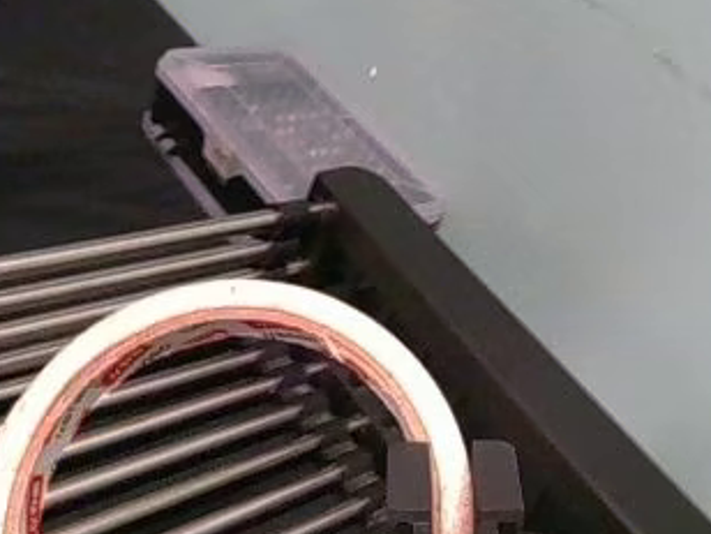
> Which is the closer of the two, point (1, 329) or point (81, 10)?
point (1, 329)
> Compared to point (479, 382), how much farther from the lens is point (130, 28) in cm? Round it.
30
> Depth-wise, which is further back, point (345, 449) or point (218, 151)?
point (218, 151)
> From point (81, 10), how far is point (479, 382) in cm? Round it.
43
> From the camera, how far is point (605, 479) in cm? Round it.
29
> Checking: how far is point (1, 329) from point (130, 28) in cm? Round it.
35
